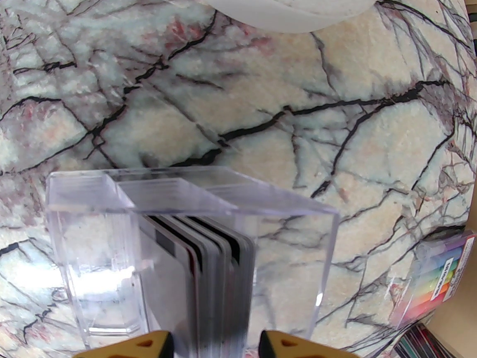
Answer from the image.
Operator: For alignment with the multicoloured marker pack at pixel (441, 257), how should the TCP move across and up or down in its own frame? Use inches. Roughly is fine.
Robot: right 8 in; down 3 in
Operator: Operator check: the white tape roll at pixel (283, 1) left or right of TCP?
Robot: right
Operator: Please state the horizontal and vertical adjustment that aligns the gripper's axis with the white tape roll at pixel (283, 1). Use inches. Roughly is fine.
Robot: right 1 in; up 4 in
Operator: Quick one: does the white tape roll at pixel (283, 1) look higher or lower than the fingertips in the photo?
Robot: higher
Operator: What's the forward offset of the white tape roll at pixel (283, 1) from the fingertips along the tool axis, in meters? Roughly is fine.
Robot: 0.06 m
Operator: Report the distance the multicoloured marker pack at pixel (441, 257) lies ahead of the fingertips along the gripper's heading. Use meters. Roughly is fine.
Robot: 0.08 m
